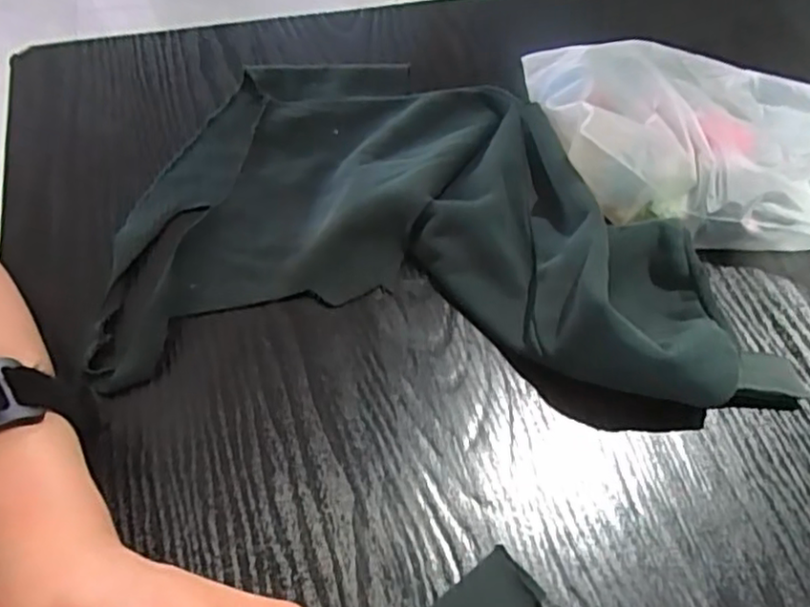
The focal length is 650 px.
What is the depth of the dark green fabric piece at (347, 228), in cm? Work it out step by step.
Edge pixels: (94, 342), (807, 390)
Real size ≈ 39.5 cm
Size in the image = sqrt((807 - 94)^2 + (390 - 342)^2) = 715 px
Distance from the camera = focal length * real size / size in the image = 650 * 39.5 / 715 = 35.9 cm
